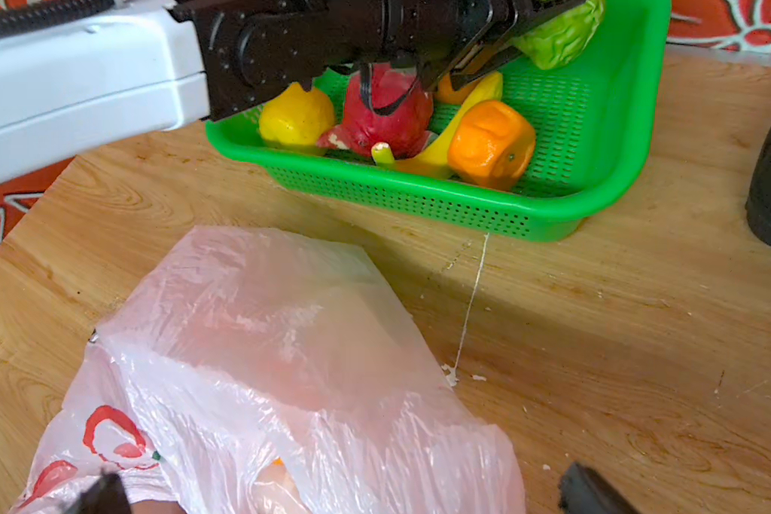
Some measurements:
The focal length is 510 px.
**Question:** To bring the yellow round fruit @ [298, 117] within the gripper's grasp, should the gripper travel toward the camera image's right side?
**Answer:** No

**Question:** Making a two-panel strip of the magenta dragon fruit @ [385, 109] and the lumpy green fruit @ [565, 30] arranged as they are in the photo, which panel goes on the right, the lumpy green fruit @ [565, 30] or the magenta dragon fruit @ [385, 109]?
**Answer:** The lumpy green fruit

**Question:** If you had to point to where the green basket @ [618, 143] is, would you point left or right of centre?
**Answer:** Right

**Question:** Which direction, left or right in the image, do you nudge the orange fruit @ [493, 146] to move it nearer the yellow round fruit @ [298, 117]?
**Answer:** Left

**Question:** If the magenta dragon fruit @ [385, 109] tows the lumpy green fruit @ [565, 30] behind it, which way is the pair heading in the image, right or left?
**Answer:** Left

